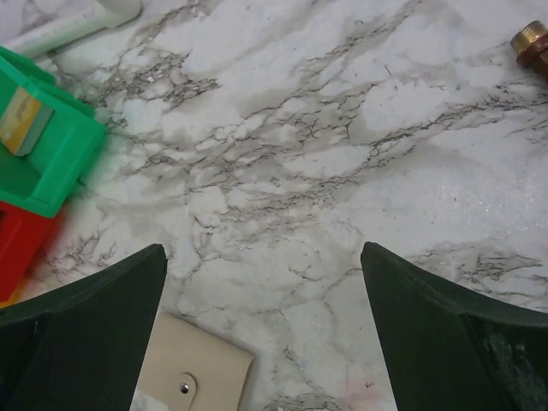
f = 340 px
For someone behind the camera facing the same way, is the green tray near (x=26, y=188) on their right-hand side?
no
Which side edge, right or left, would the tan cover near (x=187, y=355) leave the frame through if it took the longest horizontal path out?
right
